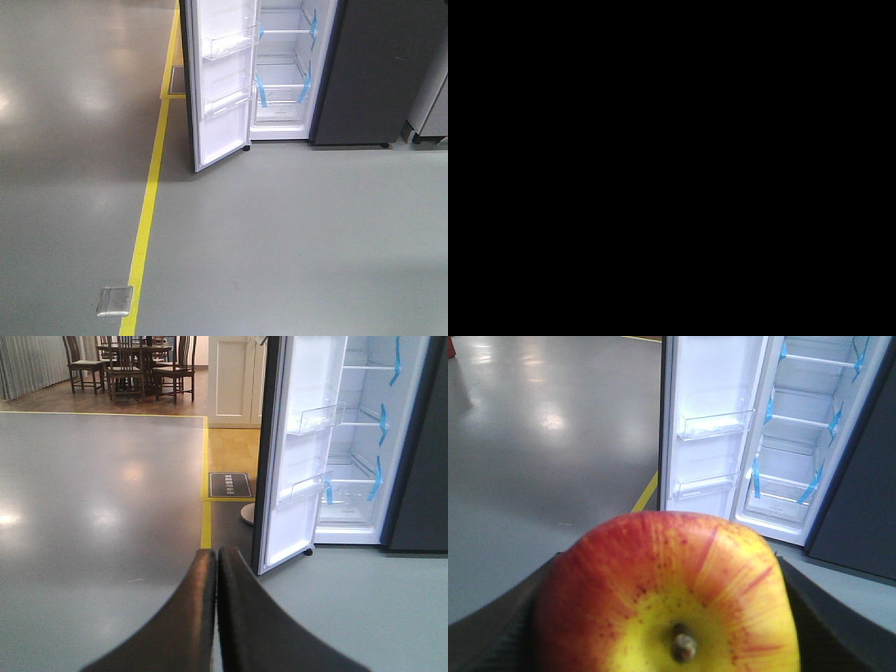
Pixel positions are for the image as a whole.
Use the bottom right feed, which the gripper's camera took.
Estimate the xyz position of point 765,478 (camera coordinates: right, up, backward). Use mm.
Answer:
(441, 64, -1614)

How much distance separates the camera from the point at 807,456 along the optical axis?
1831 millimetres

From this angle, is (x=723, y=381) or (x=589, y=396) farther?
(x=589, y=396)

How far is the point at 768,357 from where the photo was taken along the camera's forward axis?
47.25 inches

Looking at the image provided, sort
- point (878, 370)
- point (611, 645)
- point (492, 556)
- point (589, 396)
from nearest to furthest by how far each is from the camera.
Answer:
1. point (611, 645)
2. point (878, 370)
3. point (492, 556)
4. point (589, 396)

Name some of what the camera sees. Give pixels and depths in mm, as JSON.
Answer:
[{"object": "red-and-yellow apple", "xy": [658, 603], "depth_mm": 83}]

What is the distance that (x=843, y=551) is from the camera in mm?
1561

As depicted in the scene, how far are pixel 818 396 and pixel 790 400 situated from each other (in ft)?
0.439

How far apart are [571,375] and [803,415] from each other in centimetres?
241.5

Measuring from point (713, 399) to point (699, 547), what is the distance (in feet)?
3.925

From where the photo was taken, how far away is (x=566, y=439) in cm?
245.1

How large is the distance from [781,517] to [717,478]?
0.488 m

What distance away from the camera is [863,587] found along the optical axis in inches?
61.79

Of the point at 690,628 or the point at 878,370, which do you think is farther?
the point at 878,370

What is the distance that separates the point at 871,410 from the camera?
119.8 cm

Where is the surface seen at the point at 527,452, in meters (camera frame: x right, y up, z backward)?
(-0.952, 0.268, -2.307)

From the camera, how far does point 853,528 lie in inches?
58.00

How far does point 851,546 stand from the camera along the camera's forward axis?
1532 millimetres
